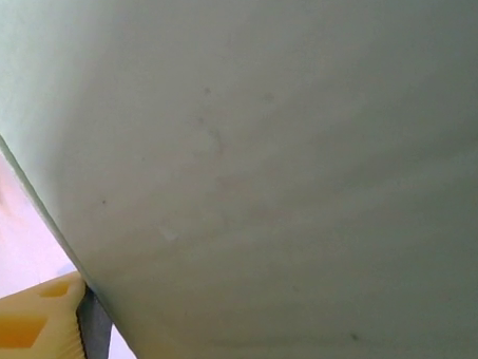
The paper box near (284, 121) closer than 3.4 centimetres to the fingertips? No.
